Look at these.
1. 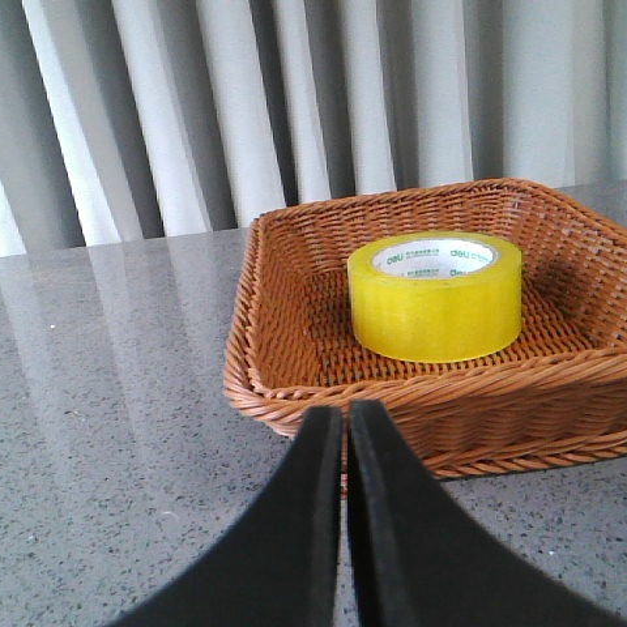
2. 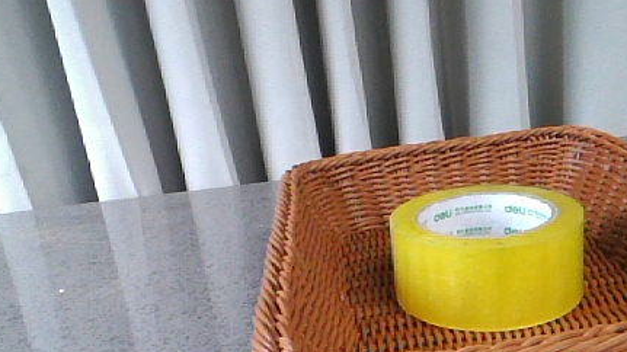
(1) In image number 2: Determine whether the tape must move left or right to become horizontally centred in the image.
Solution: left
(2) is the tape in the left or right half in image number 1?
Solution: right
